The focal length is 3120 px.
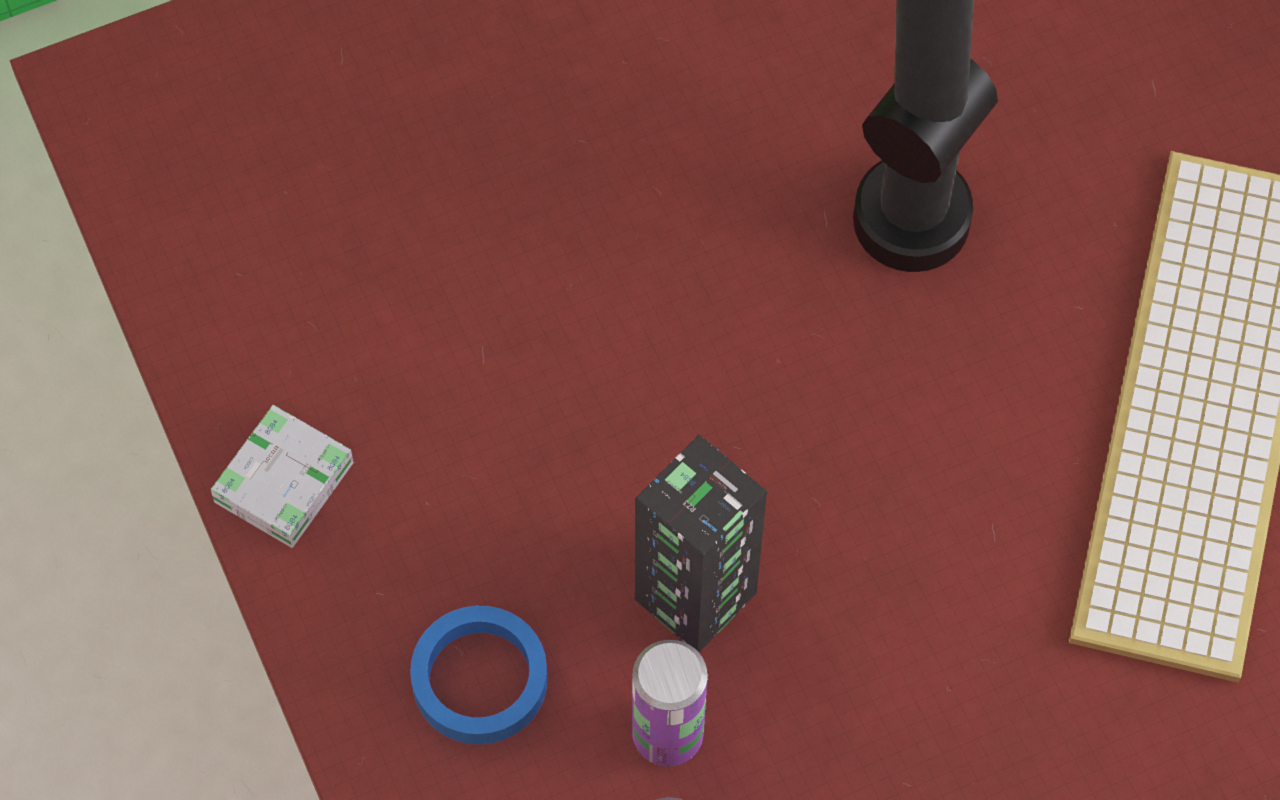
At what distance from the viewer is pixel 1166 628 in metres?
2.351

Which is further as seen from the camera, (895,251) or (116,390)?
(116,390)

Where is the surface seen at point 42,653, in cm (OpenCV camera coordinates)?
(-61.0, 25.9, 318.9)

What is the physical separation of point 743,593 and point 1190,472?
36.4cm

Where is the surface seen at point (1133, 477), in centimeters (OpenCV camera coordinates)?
(38.0, 6.0, 240.6)

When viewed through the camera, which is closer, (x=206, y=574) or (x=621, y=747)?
(x=621, y=747)

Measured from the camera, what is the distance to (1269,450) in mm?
2413

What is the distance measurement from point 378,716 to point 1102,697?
543 mm

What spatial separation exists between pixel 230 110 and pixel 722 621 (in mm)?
603

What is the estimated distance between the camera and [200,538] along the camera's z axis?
3243mm

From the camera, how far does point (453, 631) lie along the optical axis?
234.7 cm

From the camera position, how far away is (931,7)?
7.179ft

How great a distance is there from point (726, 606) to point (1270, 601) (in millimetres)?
419

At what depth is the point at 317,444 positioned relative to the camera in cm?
240.2

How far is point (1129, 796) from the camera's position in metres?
2.313

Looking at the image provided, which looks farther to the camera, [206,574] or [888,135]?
[206,574]

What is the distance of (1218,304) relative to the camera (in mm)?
2466

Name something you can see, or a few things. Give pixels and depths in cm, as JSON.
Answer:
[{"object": "keyboard", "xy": [1192, 431], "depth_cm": 242.0}, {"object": "box", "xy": [698, 543], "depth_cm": 218.2}]
